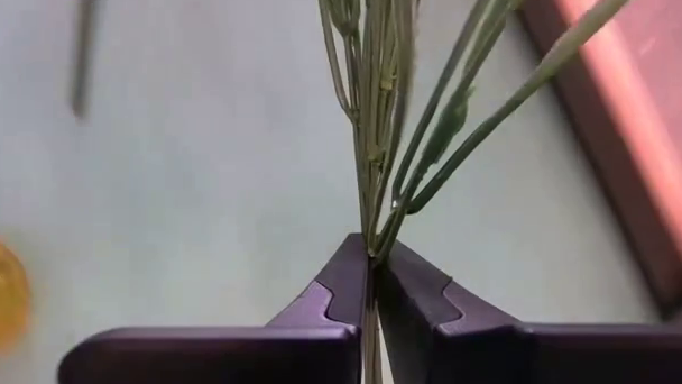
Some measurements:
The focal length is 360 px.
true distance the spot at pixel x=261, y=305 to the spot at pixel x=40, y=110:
15.1 cm
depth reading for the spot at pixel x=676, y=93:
19.7 cm
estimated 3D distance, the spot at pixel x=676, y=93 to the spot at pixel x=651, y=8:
4.8 cm
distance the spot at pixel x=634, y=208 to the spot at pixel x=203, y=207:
21.6 cm
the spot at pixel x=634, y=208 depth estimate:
17.8 cm
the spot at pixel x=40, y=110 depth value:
18.3 cm
